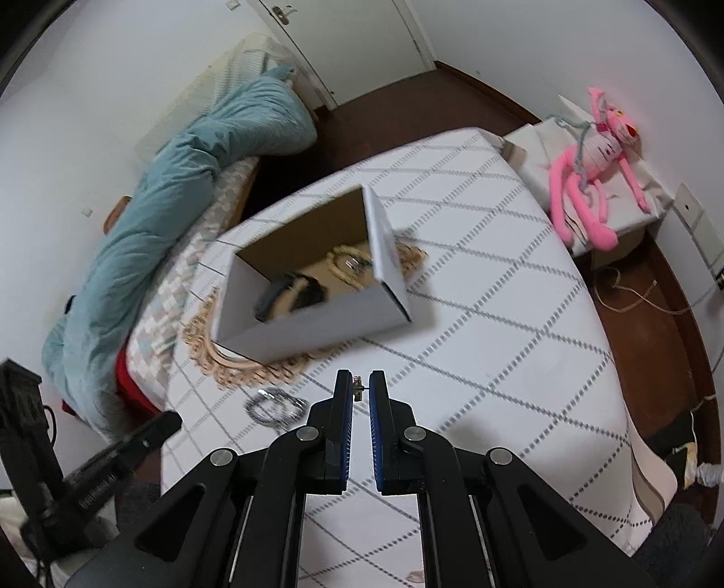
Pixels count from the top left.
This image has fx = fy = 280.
Query: How far away does the open cardboard box near (312, 323) sit from the point where this was shot, in cm? Just the number.
Result: 22.8
Query: I need to know which is nearer the camera, the spot at pixel (271, 114) or the table near (498, 280).
Result: table near (498, 280)
Query: What is the distance between the camera and the spot at pixel (445, 326), in cm? Just the number.
Result: 22.7
Query: whats closer to the camera the spot at pixel (187, 457) or the spot at pixel (352, 152)
Result: spot at pixel (187, 457)
